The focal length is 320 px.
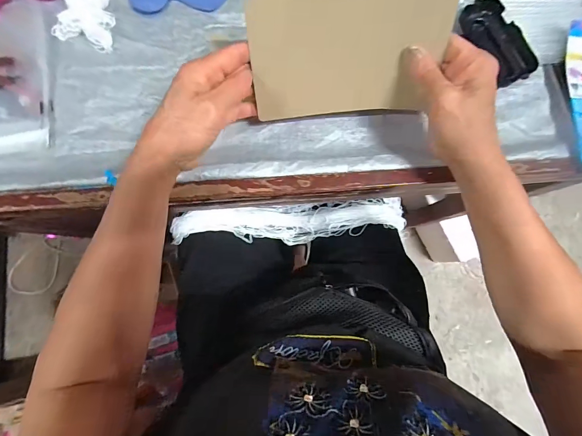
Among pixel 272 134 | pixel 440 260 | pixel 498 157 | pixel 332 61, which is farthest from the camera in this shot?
pixel 440 260

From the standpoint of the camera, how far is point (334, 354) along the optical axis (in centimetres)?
31.7

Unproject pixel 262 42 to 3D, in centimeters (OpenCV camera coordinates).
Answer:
(-2.9, -17.9, 32.5)

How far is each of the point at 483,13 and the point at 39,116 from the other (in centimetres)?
54.5

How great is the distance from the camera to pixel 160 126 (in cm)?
26.6

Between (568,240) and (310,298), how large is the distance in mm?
1153

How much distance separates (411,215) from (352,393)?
0.834 meters

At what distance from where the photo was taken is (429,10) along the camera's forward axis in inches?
11.79

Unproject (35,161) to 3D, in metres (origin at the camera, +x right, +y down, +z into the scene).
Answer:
(-0.287, -0.064, 0.359)

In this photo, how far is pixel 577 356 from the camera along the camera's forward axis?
29.3 cm

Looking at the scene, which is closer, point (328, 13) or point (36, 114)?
point (328, 13)

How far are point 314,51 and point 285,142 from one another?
0.331ft

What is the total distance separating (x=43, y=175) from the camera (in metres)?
0.361

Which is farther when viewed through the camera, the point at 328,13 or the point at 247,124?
the point at 247,124

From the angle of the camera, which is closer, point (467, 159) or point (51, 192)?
point (467, 159)

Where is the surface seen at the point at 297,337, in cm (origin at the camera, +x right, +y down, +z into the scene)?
(0.7, 11.8, 32.1)

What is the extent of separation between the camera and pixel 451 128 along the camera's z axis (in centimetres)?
29.7

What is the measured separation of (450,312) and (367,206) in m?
0.714

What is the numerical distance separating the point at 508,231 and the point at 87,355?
15.40 inches

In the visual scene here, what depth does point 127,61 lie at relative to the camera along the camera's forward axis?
0.383m

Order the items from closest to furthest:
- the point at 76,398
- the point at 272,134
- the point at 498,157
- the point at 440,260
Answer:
the point at 76,398 < the point at 498,157 < the point at 272,134 < the point at 440,260

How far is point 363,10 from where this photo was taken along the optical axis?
319 millimetres

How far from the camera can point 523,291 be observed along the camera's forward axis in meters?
0.317
